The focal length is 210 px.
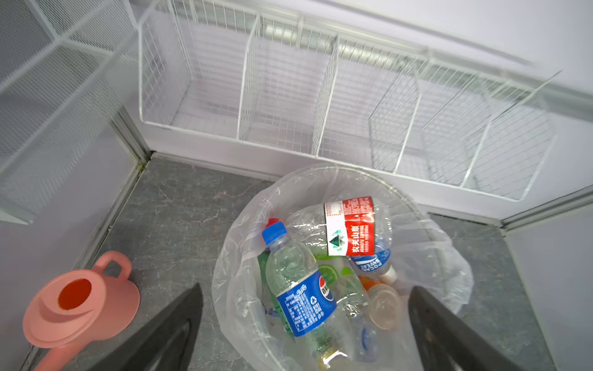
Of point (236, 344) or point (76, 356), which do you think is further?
point (76, 356)

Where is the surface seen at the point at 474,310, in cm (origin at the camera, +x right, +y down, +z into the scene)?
(45.3, 30.9, 53.7)

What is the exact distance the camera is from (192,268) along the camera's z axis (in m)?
0.466

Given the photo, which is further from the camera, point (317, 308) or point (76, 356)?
point (76, 356)

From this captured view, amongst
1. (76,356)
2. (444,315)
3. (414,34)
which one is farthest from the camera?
(76,356)

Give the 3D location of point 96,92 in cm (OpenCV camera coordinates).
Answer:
(-25.3, -10.6, 26.0)

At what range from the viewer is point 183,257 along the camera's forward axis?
1.556 feet

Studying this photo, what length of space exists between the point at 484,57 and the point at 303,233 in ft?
1.215

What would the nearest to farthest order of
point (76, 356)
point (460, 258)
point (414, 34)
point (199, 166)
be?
point (460, 258) → point (414, 34) → point (76, 356) → point (199, 166)

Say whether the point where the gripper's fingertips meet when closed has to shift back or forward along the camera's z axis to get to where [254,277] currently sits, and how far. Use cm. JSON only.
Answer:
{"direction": "forward", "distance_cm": 14.2}

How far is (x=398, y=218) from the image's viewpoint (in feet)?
1.059

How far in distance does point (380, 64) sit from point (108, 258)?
55.4cm

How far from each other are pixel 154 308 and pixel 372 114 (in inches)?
22.51

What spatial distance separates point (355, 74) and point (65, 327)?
56.8 cm

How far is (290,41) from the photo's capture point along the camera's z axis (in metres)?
0.328

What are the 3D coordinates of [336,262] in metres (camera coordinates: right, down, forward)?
(0.053, 0.105, 0.292)

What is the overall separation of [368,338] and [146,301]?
0.430 metres

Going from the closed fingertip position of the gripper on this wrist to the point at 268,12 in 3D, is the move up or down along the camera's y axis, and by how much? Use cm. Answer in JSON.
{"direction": "up", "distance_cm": 27.3}

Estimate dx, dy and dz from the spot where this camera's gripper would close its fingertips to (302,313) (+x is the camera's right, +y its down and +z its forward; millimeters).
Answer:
(4, 77, 122)

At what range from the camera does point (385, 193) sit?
1.061 feet

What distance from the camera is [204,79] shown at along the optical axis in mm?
395

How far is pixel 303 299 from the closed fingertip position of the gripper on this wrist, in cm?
14.2

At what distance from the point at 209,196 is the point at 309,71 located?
38.7 centimetres

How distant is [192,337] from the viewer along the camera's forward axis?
8.9cm

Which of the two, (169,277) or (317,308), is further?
(169,277)

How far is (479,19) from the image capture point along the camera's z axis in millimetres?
282

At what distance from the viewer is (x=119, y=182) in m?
0.541
